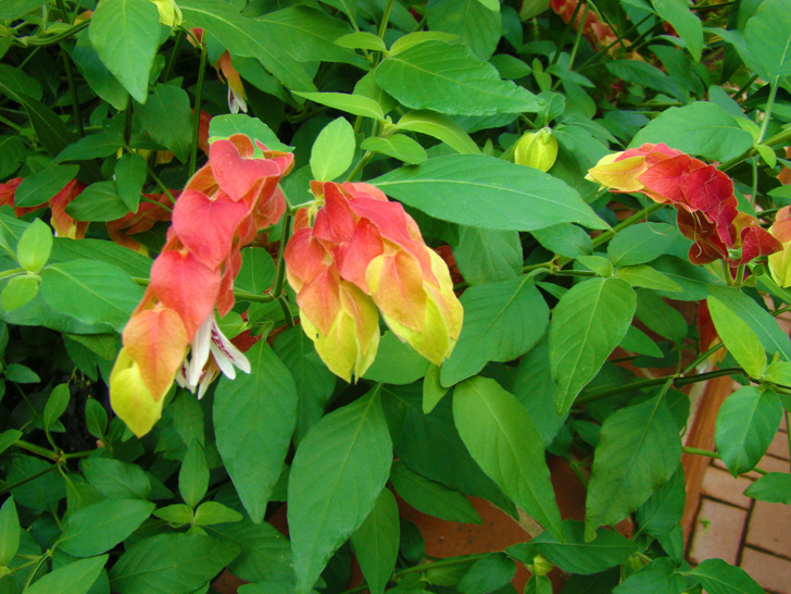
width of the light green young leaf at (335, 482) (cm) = 3
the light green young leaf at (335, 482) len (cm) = 7
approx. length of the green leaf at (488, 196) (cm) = 6
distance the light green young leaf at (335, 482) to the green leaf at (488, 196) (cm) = 10
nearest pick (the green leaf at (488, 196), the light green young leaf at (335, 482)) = green leaf
